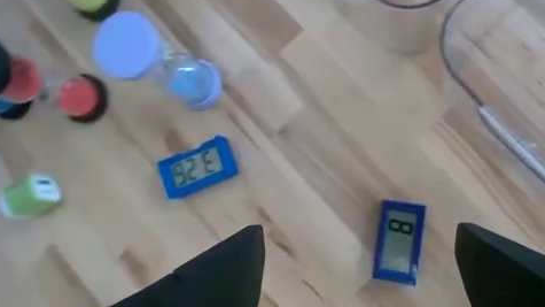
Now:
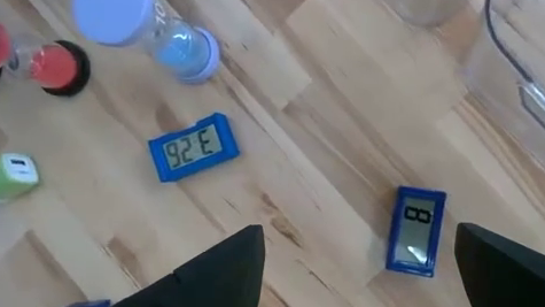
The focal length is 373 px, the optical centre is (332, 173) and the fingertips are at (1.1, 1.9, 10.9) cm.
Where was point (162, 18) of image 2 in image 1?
[169, 55]
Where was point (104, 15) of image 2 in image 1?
[122, 54]
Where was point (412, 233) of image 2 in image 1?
[396, 244]
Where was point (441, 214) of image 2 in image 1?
[422, 226]
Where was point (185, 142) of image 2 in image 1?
[190, 162]
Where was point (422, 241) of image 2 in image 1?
[405, 251]
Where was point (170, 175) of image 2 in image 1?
[176, 192]
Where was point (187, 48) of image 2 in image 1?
[192, 79]
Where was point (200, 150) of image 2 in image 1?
[203, 169]
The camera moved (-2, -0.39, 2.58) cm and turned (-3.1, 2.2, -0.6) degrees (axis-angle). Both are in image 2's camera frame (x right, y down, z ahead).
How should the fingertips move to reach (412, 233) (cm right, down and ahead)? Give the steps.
In image 1: (396, 244)
Lens distortion: small
Corrected for the turn = (396, 244) rotated by (3.1, -2.2, 0.6) degrees = (380, 224)
Parallax in x = 380 − 412 = -32 px
Pixels from centre = 380 − 332 = 48 px
Depth = (focal length × move right − pixels from centre × move ahead) / parallax = (373 × (-2) − 48 × 2.58) / (-32) = (-746 − 123.84) / (-32) = -869.84 / (-32) = 27.2 cm
Right of the camera = (x − centre x) × depth / focal length = (412 − 332) × 27.2 / 373 = 5.8 cm
Down from the camera = (y − centre y) × depth / focal length = (233 − 173) × 27.2 / 373 = 4.4 cm
Offset = (right, down, depth) − fingertips = (5.8, 4.4, 27.2) − (1.1, 1.9, 10.9) = (4.7, 2.5, 16.3) cm
Between the fingers? no
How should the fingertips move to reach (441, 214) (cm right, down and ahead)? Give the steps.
In image 1: (422, 226)
Lens distortion: small
Corrected for the turn = (422, 226) rotated by (3.1, -2.2, 0.6) degrees = (406, 206)
Parallax in x = 406 − 441 = -35 px
Pixels from centre = 406 − 332 = 74 px
Depth = (focal length × move right − pixels from centre × move ahead) / parallax = (373 × (-2) − 74 × 2.58) / (-35) = (-746 − 190.92) / (-35) = -936.92 / (-35) = 26.8 cm
Right of the camera = (x − centre x) × depth / focal length = (441 − 332) × 26.8 / 373 = 7.8 cm
Down from the camera = (y − centre y) × depth / focal length = (214 − 173) × 26.8 / 373 = 2.9 cm
Offset = (right, down, depth) − fingertips = (7.8, 2.9, 26.8) − (1.1, 1.9, 10.9) = (6.7, 1.0, 15.9) cm
Between the fingers? no
